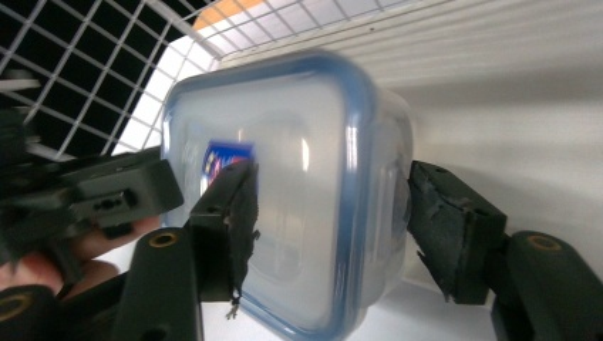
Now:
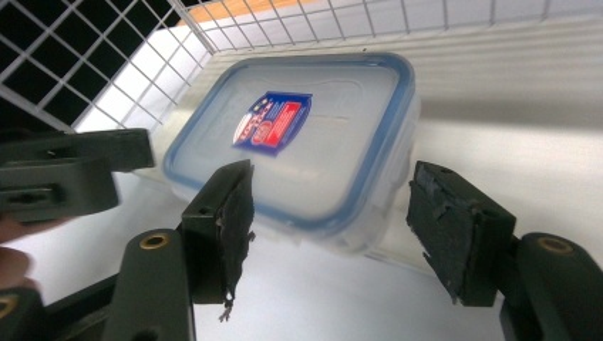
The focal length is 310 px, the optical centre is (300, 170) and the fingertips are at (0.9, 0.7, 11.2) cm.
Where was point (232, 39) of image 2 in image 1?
[235, 40]
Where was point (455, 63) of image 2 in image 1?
[483, 27]
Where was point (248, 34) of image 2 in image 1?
[248, 33]
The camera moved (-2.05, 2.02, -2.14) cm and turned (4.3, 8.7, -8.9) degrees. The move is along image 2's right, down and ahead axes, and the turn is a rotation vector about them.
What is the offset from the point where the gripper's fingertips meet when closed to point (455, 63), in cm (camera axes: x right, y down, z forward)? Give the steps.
Same point in image 1: (483, 27)
Lens distortion: small
With the camera's turn undone = (483, 27) rotated by (-4.3, -8.7, 8.9) degrees = (436, 87)
Shift in y = 87 − 63 = 24 px
Pixels from centre = 87 − 170 = -83 px
Depth = (focal length × move down − pixels from centre × move ahead) ÷ shift = (310 × 2.02 − (-83) × (-2.14)) ÷ 24 = (626.2 − 177.62) ÷ 24 = 448.58 ÷ 24 = 18.7 cm
Right of the camera = (x − centre x) × depth ÷ focal length = (455 − 300) × 18.7 ÷ 310 = 9.3 cm
Down from the camera = (y − centre y) × depth ÷ focal length = (63 − 170) × 18.7 ÷ 310 = -6.5 cm
Offset = (right, down, depth) − fingertips = (9.3, -6.5, 18.7) − (0.9, 0.7, 11.2) = (8.4, -7.2, 7.5) cm
Between the fingers? no
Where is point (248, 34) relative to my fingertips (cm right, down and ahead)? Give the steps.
Same point in image 1: (248, 33)
Lens distortion: small
With the camera's turn undone = (248, 33) rotated by (-4.3, -8.7, 8.9) degrees = (221, 46)
Shift in x = 221 − 248 = -27 px
Pixels from centre = 221 − 300 = -79 px
Depth = (focal length × move right − pixels from centre × move ahead) ÷ shift = (310 × (-2.05) − (-79) × (-2.14)) ÷ (-27) = (-635.5 − 169.06) ÷ (-27) = -804.56 ÷ (-27) = 29.8 cm
Right of the camera = (x − centre x) × depth ÷ focal length = (248 − 300) × 29.8 ÷ 310 = -5.0 cm
Down from the camera = (y − centre y) × depth ÷ focal length = (34 − 170) × 29.8 ÷ 310 = -13.1 cm
Offset = (right, down, depth) − fingertips = (-5.0, -13.1, 29.8) − (0.9, 0.7, 11.2) = (-5.9, -13.8, 18.6) cm
Between the fingers? no
